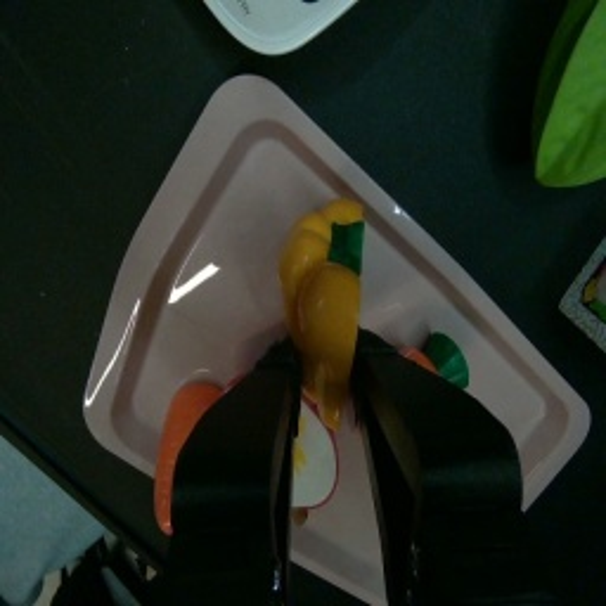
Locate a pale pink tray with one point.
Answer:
(214, 263)

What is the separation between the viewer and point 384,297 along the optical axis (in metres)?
0.150
